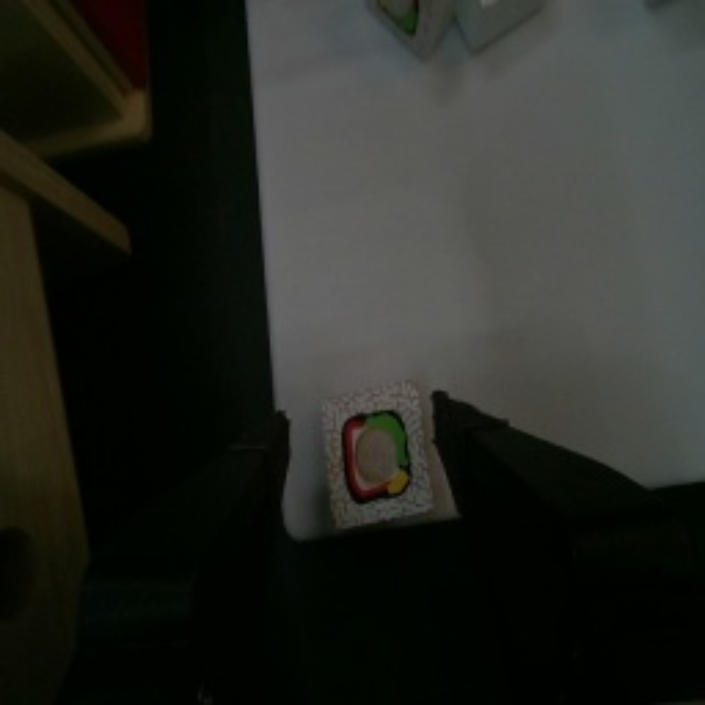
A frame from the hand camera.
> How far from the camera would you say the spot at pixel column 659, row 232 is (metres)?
0.169 m.
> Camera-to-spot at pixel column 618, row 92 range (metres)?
0.174 m.
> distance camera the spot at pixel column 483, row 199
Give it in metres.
0.175 m.
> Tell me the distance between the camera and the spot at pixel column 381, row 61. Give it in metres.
0.183 m.
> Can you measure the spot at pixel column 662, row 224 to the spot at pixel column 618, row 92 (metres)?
0.044 m.
